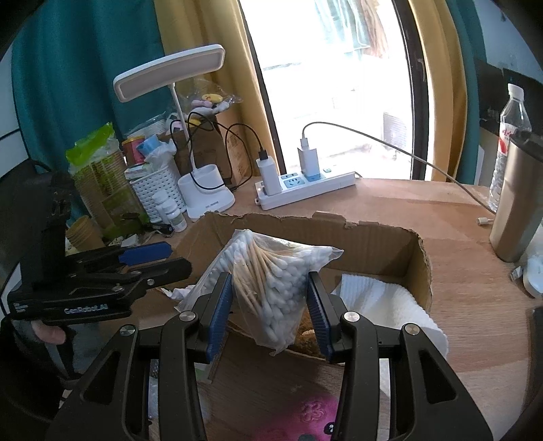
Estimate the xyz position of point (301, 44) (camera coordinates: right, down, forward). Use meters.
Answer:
(0.266, -1.436, 1.220)

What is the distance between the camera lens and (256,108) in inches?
18.68

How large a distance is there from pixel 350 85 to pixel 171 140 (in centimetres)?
156.6

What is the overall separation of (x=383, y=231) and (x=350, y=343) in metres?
0.144

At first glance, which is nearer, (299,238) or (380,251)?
(380,251)

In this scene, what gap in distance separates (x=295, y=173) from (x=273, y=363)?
0.337 m

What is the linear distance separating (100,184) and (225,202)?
11.48 inches

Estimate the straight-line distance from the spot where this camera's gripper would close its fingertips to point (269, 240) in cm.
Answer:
2.7

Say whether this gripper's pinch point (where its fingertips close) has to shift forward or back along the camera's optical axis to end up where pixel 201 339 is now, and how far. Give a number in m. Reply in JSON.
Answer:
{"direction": "back", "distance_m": 0.062}

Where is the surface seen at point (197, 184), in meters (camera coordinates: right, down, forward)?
(-0.138, -0.073, 0.386)

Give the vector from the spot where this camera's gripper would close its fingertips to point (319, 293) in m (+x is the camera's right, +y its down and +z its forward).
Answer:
(0.023, -0.002, -0.035)

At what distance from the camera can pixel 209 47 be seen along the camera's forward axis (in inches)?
7.75

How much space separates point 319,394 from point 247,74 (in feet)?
1.943

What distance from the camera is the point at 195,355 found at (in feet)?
0.202

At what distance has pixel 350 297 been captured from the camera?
18.6 cm

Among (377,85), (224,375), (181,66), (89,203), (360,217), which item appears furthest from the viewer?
(377,85)

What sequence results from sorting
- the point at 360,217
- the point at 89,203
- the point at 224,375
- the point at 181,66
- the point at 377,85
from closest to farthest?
the point at 224,375 < the point at 181,66 < the point at 360,217 < the point at 89,203 < the point at 377,85

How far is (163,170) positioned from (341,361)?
1.414 feet

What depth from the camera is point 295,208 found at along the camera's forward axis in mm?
365

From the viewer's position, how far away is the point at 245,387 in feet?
0.497

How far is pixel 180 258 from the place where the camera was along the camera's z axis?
0.157 meters

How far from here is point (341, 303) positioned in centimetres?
8.6

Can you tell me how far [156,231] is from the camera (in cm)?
39.5

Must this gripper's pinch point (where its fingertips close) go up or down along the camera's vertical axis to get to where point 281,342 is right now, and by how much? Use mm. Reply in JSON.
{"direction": "down", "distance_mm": 31}

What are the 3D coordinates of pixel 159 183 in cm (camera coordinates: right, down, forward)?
(-22.8, -8.1, 39.3)

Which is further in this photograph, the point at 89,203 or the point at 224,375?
the point at 89,203
